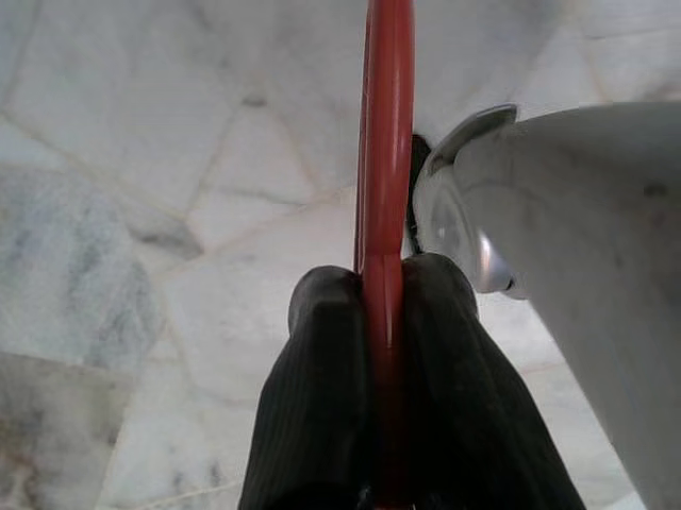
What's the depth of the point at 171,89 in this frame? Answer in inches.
I'd say 23.5 in.
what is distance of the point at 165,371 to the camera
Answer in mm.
I'd estimate 701 mm.
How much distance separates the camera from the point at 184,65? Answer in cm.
Close to 58.7 cm.
